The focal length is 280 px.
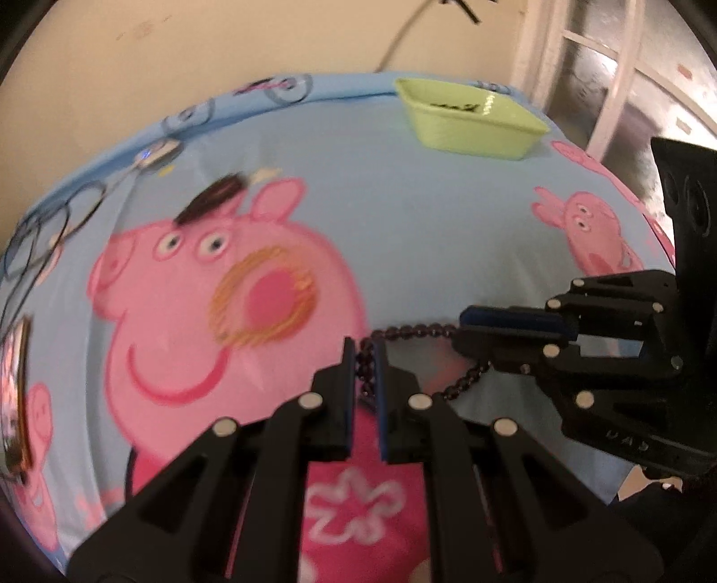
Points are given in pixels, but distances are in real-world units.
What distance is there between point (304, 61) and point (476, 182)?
1.101ft

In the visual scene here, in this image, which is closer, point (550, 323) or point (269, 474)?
point (269, 474)

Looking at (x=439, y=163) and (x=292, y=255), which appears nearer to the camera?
(x=292, y=255)

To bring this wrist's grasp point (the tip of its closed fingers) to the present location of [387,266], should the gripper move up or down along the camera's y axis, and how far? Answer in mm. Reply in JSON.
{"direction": "up", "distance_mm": 46}

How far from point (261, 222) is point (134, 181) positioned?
23.3 cm

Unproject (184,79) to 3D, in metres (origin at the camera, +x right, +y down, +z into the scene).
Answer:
(-0.260, -0.304, 0.261)

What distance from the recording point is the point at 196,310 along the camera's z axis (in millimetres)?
147

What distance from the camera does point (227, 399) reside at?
119 mm

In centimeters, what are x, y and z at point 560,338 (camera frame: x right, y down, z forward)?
(8.7, 2.3, 9.7)

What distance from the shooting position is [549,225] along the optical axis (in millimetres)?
202

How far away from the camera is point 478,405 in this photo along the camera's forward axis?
0.396 ft

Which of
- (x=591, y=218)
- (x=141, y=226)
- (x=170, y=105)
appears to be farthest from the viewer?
(x=170, y=105)

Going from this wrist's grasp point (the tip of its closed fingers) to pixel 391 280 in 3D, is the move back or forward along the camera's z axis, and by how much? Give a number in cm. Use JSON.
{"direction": "forward", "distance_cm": 3.3}

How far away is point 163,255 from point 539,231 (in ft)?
0.99

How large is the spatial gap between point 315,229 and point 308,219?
0.037 feet

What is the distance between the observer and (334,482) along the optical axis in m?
0.10

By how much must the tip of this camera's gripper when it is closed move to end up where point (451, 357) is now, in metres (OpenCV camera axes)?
(0.048, 0.003, 0.005)

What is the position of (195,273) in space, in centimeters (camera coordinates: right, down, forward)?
(-11.0, -0.8, 16.3)

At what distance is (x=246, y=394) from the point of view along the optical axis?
122mm

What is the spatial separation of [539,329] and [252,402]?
13.9 centimetres

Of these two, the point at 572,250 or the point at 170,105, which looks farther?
the point at 170,105

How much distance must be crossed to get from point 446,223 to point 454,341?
99mm

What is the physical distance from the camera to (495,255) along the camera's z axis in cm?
17.8

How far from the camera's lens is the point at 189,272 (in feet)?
0.54

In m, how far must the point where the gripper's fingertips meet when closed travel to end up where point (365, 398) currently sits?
0.02

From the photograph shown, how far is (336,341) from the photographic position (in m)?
0.14

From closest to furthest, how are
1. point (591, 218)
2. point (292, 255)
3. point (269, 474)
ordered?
1. point (269, 474)
2. point (292, 255)
3. point (591, 218)
